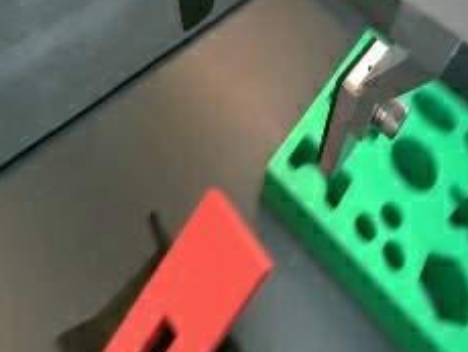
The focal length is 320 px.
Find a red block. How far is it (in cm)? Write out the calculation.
Location: (214, 267)
Opposite edges: (146, 284), (223, 334)
Apparent span = √((223 - 146)² + (334 - 284)²) = 92 px
Real span ≈ 6.9 cm
Depth = focal length × real span / apparent span = 320 × 6.9 / 92 = 24.0 cm
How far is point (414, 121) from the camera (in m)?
0.377
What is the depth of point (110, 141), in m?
0.379
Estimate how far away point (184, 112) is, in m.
0.409
